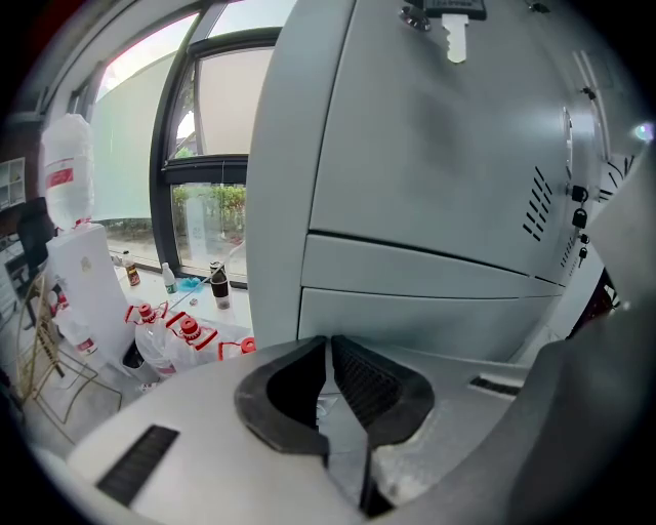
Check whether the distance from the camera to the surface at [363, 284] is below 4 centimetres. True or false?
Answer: false
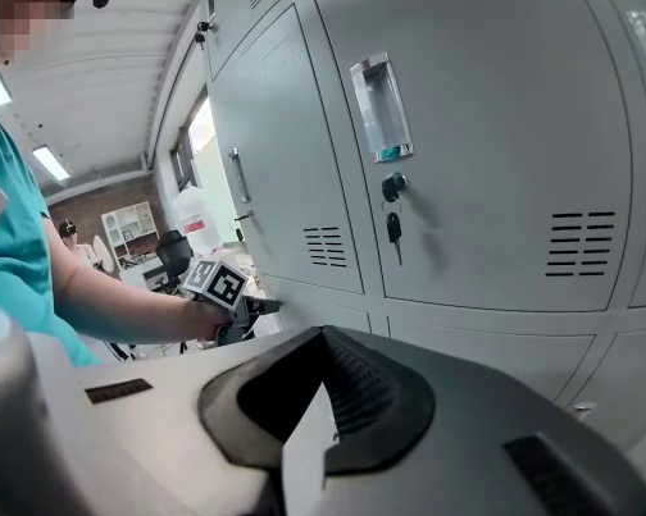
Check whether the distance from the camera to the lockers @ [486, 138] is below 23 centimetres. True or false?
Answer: true
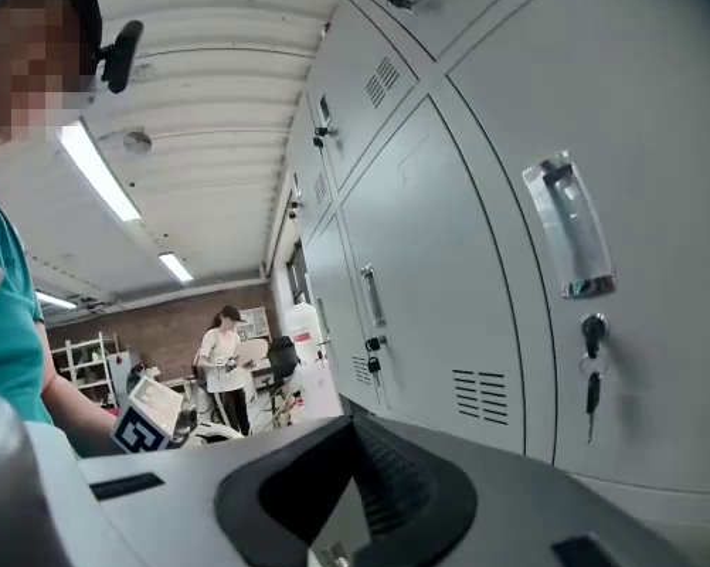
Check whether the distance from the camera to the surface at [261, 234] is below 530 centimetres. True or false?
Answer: true
